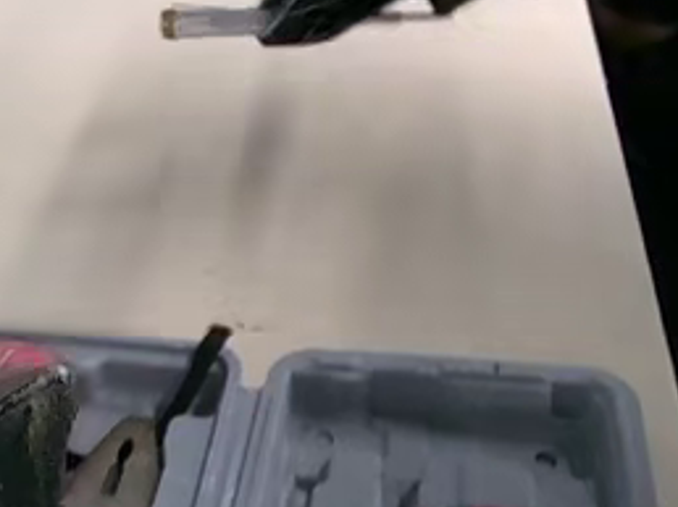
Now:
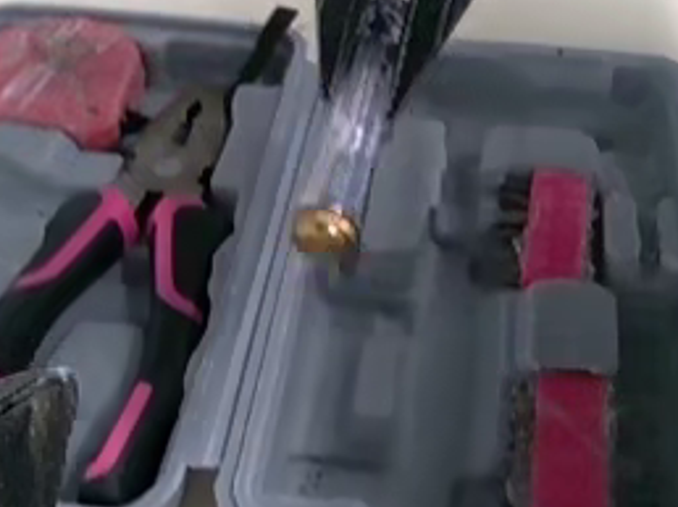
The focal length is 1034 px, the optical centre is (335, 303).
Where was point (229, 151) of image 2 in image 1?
[160, 501]
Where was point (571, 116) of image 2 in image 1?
[510, 444]
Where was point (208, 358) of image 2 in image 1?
out of view
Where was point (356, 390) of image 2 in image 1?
out of view
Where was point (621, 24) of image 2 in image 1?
[560, 318]
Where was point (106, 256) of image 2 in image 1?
out of view
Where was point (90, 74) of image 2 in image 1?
hidden
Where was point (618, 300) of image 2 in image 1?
out of view
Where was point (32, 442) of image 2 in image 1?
on the gripper
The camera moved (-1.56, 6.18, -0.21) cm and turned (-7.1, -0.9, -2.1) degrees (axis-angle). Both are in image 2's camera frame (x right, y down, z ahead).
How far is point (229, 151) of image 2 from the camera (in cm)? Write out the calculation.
Same point in image 1: (160, 501)
Lens distortion: small
With the camera's turn undone = (160, 501) rotated by (7.1, 0.9, 2.1) degrees = (175, 364)
Parallax in y = 364 - 151 = 213 px
Pixels from centre = 364 - 303 = 61 px
Depth = (focal length * move down - pixels from centre * move ahead) / parallax = (1034 * 6.18 - 61 * (-0.21)) / 213 = (6390.12 - (-12.81)) / 213 = 6402.93 / 213 = 30.1 cm
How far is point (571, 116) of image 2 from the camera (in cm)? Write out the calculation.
Same point in image 1: (510, 444)
Lens distortion: small
With the camera's turn undone = (510, 444) rotated by (7.1, 0.9, 2.1) degrees = (522, 322)
Parallax in y = 322 - 116 = 206 px
Pixels from centre = 322 - 303 = 19 px
Depth = (focal length * move down - pixels from centre * move ahead) / parallax = (1034 * 6.18 - 19 * (-0.21)) / 206 = (6390.12 - (-3.99)) / 206 = 6394.11 / 206 = 31.0 cm
